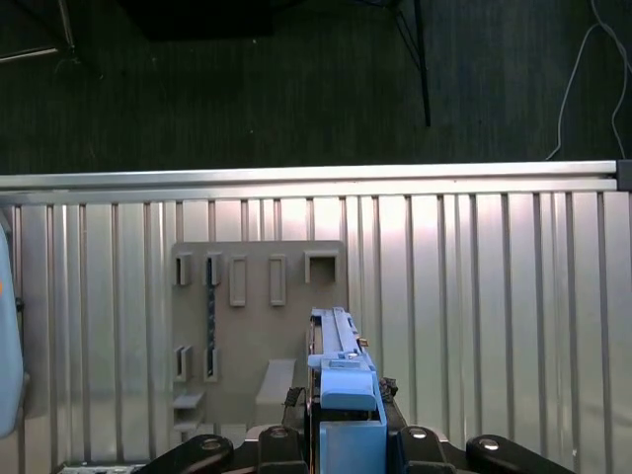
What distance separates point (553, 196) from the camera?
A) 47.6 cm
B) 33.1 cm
A

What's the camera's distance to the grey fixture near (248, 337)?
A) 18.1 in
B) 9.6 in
A

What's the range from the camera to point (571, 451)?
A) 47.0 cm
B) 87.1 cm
A

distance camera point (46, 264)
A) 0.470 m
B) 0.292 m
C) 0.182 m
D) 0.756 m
A

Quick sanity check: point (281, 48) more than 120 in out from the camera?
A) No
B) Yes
A

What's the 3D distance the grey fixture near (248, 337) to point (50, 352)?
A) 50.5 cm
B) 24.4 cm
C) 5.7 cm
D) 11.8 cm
B

